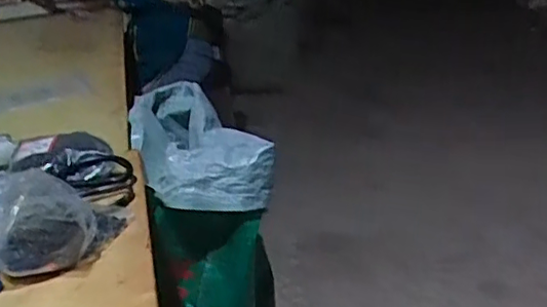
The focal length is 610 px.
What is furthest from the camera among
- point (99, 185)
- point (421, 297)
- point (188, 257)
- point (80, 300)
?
point (421, 297)

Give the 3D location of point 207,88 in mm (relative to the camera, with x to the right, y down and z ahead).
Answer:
(-240, -236, 2218)

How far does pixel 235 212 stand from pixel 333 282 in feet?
3.175

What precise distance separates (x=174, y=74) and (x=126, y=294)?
158.1 centimetres

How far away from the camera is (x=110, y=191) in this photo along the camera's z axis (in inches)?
27.51

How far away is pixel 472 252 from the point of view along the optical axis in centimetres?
173.7

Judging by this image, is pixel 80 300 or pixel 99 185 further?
pixel 99 185

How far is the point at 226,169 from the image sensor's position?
0.716 metres

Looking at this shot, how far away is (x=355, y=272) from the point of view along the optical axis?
169.7cm

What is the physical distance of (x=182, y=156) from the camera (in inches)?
29.89

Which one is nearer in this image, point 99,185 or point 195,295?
point 99,185

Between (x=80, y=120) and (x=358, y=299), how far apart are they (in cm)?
88.0

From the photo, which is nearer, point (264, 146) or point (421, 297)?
point (264, 146)

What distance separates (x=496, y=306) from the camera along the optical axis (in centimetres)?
154.6

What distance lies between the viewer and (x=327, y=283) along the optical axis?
63.80 inches

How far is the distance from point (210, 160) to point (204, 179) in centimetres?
2.3

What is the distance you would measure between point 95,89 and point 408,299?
92.6cm

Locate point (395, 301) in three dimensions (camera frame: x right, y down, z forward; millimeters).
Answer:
(305, 369, 1534)

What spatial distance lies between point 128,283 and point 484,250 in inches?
55.58

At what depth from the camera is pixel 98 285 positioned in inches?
21.67

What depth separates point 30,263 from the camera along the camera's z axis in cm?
56.9

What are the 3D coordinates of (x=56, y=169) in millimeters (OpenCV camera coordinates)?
(-259, 20, 728)

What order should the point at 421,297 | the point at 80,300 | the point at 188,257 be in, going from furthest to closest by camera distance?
the point at 421,297
the point at 188,257
the point at 80,300
